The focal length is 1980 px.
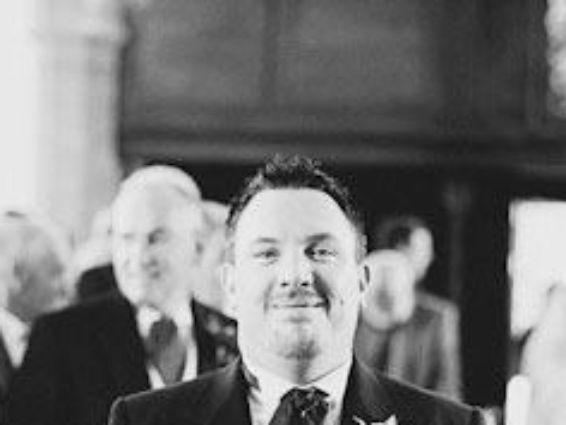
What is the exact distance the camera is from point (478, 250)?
15.5 meters

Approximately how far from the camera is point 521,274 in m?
15.5

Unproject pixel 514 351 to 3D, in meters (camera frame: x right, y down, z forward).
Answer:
(1.78, 1.07, 15.19)

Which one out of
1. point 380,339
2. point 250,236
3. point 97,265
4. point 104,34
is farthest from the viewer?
point 104,34

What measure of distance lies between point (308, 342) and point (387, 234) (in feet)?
24.9

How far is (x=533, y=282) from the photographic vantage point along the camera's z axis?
15.5 m

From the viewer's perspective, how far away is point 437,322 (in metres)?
9.37

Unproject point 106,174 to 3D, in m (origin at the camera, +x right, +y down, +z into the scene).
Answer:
(-1.33, -0.29, 14.95)

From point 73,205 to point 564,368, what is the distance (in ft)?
21.9

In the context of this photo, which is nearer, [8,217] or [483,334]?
[8,217]

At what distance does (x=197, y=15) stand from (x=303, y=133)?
123 centimetres

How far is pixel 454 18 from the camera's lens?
15.1m

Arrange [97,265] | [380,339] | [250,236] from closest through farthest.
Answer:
1. [250,236]
2. [97,265]
3. [380,339]

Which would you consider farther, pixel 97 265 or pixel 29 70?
pixel 29 70

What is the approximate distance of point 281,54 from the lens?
15.2m

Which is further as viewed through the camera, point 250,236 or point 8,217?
point 8,217

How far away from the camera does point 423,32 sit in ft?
49.7

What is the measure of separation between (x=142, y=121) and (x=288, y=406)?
12020 mm

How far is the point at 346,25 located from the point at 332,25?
112mm

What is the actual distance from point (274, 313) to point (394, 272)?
6.00 meters

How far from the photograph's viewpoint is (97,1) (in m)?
14.8

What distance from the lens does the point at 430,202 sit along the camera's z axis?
51.4 feet

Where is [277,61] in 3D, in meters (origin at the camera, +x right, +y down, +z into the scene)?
(-0.05, -1.16, 15.23)
